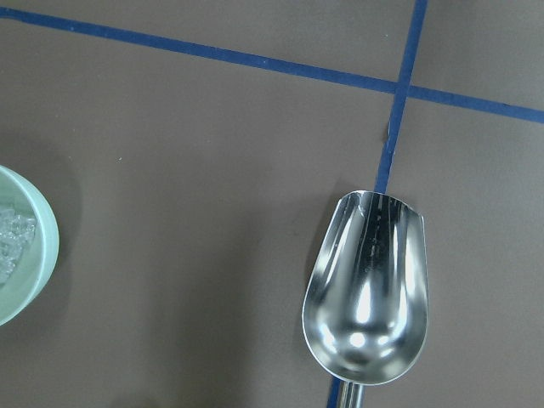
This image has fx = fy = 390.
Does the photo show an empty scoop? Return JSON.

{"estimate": true}

